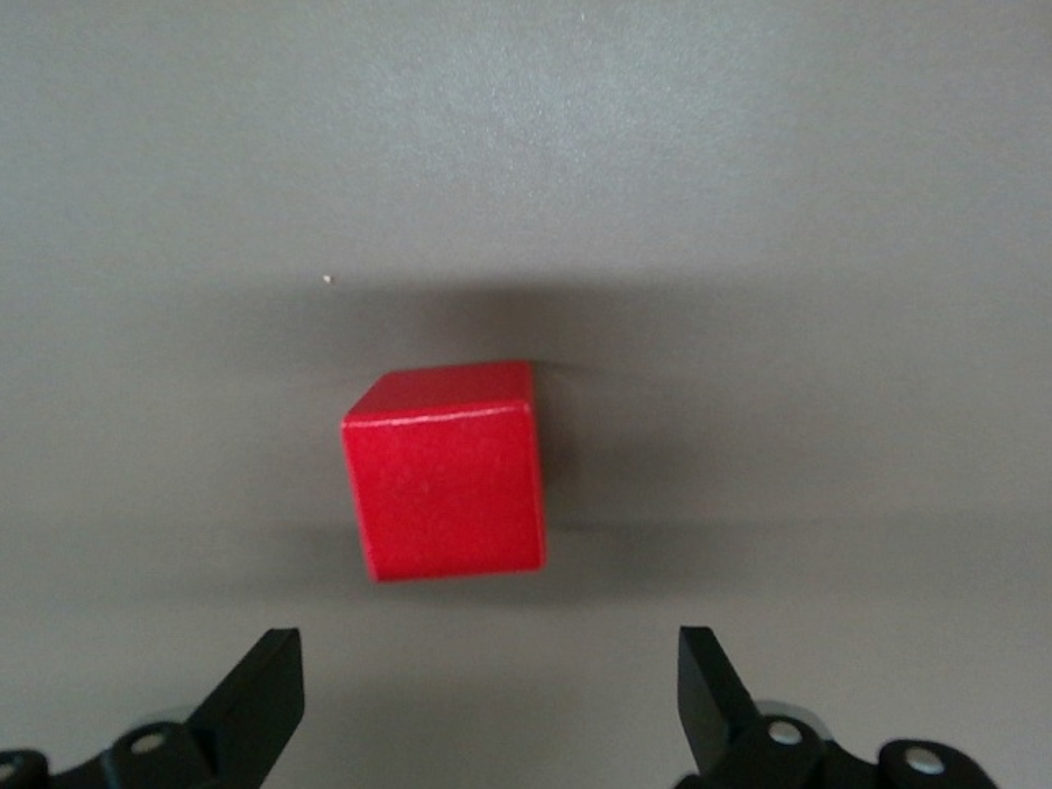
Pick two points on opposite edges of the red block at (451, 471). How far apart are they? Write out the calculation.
True size: about 5.0 cm
Edges: (351, 480), (538, 464)
Size in pixels = sqrt((538 - 351)^2 + (480 - 464)^2) = 188 px
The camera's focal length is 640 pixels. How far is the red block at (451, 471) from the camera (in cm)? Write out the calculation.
Depth = focal length * true size / size in pixels = 640 * 5.0 / 188 = 17.0 cm
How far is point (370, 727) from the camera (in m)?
0.249
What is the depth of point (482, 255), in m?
0.196
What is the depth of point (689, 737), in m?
0.139
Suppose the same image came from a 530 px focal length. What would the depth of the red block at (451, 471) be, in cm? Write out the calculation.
Depth = focal length * true size / size in pixels = 530 * 5.0 / 188 = 14.1 cm
